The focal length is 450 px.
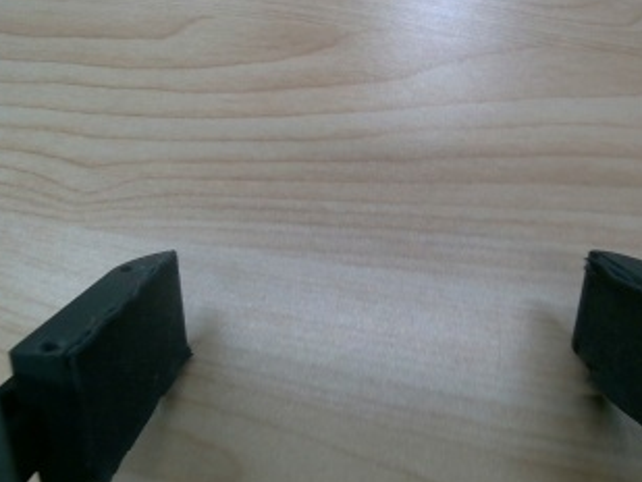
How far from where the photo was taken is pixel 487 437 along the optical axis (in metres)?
0.09

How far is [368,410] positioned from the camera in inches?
3.66

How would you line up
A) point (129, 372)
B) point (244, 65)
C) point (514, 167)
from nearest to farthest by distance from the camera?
point (129, 372) → point (514, 167) → point (244, 65)

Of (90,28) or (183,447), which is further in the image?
(90,28)

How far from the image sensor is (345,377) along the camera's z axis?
0.10m

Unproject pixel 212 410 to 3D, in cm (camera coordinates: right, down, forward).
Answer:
(-2.2, 3.5, 9.5)

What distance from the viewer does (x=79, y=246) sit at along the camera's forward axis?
0.12 meters

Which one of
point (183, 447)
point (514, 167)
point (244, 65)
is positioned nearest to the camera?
point (183, 447)

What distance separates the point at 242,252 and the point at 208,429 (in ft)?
0.13

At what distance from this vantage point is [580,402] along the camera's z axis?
91 millimetres

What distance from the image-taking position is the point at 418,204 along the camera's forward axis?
117 millimetres

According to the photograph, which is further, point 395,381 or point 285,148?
point 285,148

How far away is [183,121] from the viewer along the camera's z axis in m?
0.13

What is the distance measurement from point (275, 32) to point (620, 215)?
119 mm

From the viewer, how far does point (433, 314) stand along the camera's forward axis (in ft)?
0.34

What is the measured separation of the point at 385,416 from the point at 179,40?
0.437 ft

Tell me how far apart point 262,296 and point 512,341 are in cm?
5.7

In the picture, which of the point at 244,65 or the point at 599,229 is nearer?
the point at 599,229

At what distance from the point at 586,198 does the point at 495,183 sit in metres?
0.02

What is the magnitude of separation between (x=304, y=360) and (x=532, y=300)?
54 millimetres

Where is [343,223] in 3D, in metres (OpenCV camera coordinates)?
(0.006, -0.004, 0.115)

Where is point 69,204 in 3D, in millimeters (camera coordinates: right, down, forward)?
(-66, -10, 122)

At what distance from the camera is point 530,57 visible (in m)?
0.14
